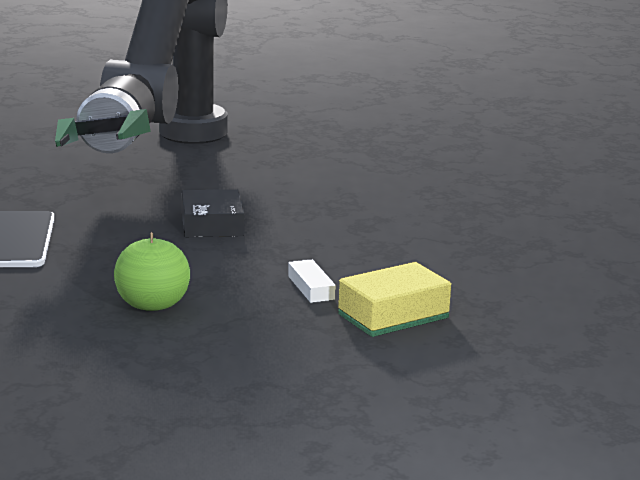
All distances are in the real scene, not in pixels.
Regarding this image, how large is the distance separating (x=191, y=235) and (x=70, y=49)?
91.9 cm

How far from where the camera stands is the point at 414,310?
1362 millimetres

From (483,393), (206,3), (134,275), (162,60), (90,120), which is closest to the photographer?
(483,393)

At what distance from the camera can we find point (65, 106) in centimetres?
205.3

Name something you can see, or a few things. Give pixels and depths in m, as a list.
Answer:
- block (311,281): 1.426 m

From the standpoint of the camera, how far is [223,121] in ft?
6.293

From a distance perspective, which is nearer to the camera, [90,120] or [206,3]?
[90,120]

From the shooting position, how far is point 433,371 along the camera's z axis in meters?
1.280

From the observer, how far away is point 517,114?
2096 millimetres

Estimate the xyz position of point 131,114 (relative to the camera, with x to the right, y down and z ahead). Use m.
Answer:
(-0.214, -0.142, 1.531)

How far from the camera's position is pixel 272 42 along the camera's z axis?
248.0cm

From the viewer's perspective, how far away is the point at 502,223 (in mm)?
1652

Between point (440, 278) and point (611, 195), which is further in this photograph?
point (611, 195)

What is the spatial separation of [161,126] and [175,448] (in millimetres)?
860

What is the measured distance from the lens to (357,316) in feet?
4.458

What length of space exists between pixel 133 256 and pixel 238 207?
0.850 feet

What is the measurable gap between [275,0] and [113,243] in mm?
1380

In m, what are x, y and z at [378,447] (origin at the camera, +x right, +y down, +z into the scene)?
(0.050, 0.176, 1.146)
